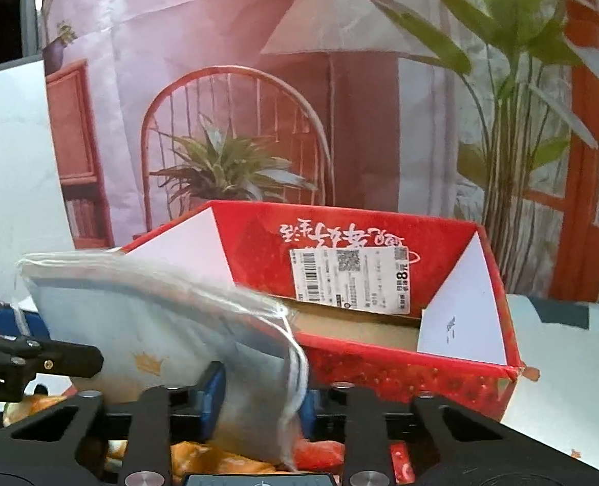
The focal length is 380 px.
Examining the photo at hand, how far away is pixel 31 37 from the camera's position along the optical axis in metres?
0.981

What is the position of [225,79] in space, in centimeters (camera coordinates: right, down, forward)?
(-13.3, -31.1, 66.4)

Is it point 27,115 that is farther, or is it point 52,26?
point 27,115

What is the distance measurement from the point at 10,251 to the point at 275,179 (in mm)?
965

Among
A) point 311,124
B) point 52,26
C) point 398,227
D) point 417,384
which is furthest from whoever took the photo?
point 52,26

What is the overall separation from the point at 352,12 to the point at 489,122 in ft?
0.924

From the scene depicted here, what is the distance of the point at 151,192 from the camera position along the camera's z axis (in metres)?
0.822

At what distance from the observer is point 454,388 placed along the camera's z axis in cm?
17.6

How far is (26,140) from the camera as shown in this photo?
0.974m

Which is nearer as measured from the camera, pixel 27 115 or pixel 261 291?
pixel 261 291

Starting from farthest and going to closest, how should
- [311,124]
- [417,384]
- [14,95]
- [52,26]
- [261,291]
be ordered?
[14,95] → [52,26] → [311,124] → [261,291] → [417,384]

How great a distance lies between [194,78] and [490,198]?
58.3cm

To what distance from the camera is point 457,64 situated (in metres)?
0.526

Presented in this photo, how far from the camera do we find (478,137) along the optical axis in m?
0.558

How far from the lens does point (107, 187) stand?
2.840 feet

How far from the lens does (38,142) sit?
1.001m

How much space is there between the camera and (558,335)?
39.9 centimetres

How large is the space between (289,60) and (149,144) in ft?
1.195

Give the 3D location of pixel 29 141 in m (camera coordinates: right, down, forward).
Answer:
(-0.855, -0.355, 0.983)

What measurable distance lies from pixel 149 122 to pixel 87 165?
0.255 meters

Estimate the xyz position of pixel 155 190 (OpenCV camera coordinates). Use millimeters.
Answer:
(-320, -124, 814)

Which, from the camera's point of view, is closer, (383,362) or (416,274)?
(383,362)

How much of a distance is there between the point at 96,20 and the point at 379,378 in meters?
0.943
